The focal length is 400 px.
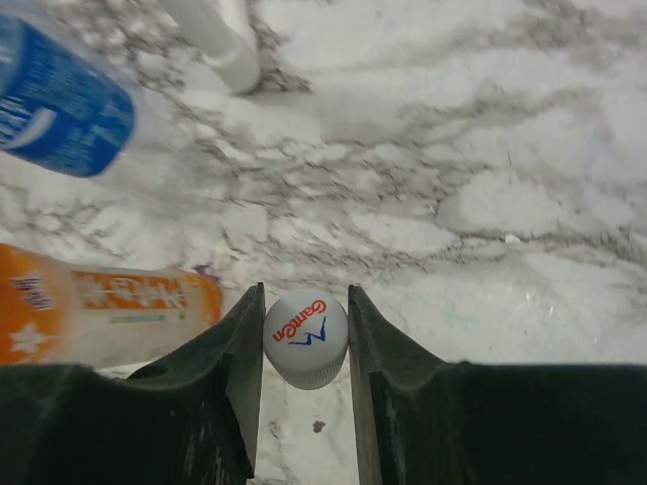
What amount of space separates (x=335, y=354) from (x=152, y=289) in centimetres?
15.1

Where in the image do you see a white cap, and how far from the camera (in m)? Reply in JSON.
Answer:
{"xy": [306, 338], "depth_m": 0.129}

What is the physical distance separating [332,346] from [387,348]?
0.147 feet

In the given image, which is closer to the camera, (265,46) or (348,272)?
(348,272)

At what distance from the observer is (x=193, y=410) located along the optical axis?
0.220 feet

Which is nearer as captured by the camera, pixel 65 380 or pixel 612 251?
pixel 65 380

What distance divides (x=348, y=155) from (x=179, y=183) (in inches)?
5.89

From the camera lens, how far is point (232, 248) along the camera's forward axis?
12.63 inches

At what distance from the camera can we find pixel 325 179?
12.17 inches

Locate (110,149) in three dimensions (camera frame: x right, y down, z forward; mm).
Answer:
(-126, -56, 230)

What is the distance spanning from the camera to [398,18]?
0.314m

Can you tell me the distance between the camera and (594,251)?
25.4cm

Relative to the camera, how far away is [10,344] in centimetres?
15.1

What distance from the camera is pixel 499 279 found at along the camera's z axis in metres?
0.266

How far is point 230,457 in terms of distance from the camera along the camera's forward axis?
90 mm

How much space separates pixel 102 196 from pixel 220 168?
4.81 inches

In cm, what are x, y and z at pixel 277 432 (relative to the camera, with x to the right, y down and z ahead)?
(-3.6, 13.7, 28.9)

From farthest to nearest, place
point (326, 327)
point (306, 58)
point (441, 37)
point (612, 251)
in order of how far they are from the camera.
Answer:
point (306, 58)
point (441, 37)
point (612, 251)
point (326, 327)
